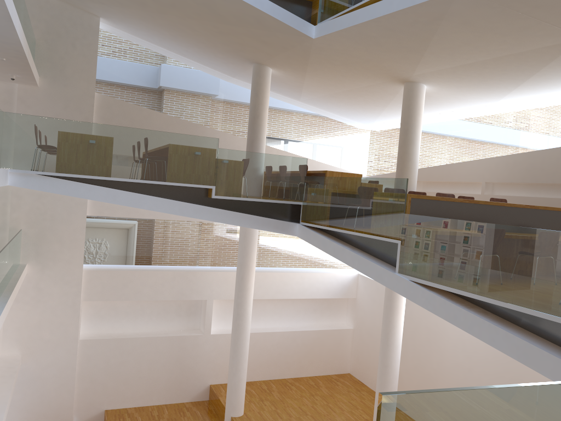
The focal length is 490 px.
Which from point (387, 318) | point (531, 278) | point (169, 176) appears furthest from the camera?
point (387, 318)

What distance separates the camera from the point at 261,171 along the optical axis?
8.12 meters

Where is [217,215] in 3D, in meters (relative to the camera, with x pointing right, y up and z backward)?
(-1.02, -0.08, -7.90)

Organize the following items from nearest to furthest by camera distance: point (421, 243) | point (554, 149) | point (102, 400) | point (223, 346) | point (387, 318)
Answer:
1. point (421, 243)
2. point (554, 149)
3. point (387, 318)
4. point (102, 400)
5. point (223, 346)

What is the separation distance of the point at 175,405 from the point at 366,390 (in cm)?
507

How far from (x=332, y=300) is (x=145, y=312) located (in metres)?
5.42

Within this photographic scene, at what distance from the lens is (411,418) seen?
1771 millimetres

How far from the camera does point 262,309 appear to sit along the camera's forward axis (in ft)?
44.7

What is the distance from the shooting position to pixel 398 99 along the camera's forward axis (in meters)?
11.0

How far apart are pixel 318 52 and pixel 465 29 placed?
303cm

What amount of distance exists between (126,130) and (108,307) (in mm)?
6275

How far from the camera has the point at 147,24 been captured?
10.4 metres

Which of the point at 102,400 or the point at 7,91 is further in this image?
the point at 102,400

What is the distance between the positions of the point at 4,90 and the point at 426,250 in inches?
373

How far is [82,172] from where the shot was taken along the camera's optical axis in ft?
23.1

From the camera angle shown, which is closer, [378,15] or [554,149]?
[378,15]

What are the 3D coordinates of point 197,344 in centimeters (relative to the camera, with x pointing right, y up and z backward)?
(-214, -345, -1251)

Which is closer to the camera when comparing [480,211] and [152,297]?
[480,211]

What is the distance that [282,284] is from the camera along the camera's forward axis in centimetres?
1335

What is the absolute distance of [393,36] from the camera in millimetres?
7409

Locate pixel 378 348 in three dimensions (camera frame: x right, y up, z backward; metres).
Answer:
(2.66, -3.73, -13.15)

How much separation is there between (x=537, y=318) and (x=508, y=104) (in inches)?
250

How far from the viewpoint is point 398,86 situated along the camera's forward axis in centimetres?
1008
